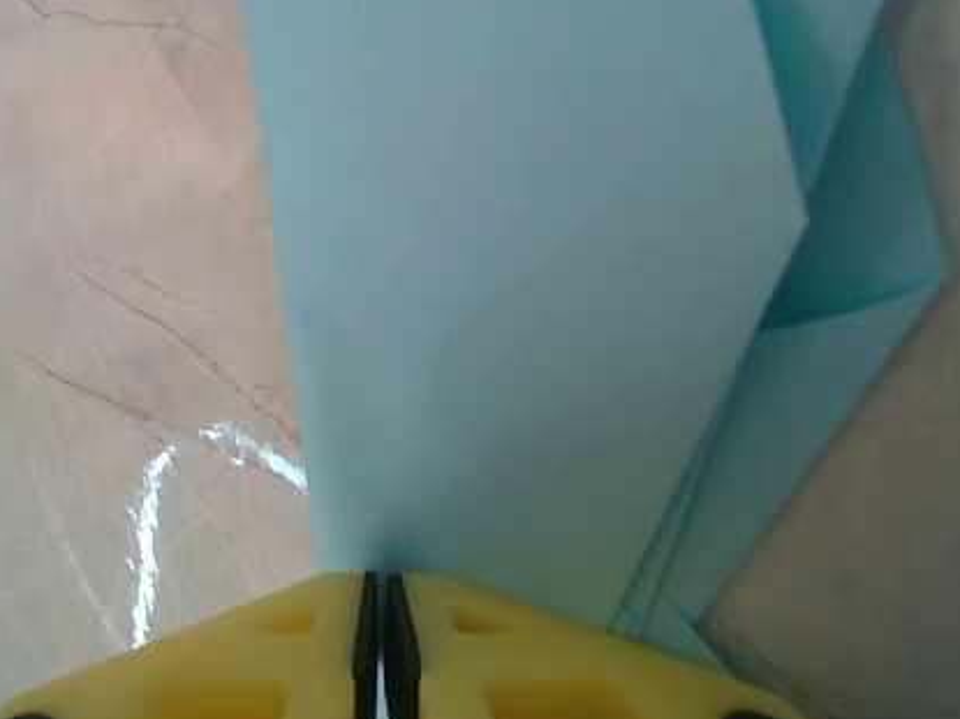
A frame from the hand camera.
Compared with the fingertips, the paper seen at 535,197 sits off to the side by 0.4 inches right.
